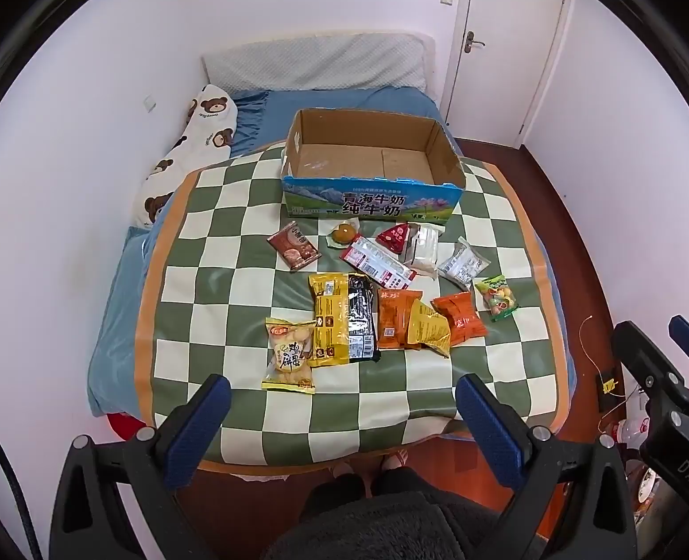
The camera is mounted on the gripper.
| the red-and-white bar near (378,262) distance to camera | 0.457 metres |
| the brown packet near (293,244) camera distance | 0.465 metres |
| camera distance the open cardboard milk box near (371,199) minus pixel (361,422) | 0.079 metres |
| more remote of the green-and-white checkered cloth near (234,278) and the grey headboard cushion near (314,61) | The grey headboard cushion |
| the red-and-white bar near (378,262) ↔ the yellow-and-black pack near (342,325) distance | 0.123 metres |
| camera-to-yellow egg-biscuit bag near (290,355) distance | 0.394 metres |
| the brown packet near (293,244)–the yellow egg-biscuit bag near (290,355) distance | 0.188 metres |
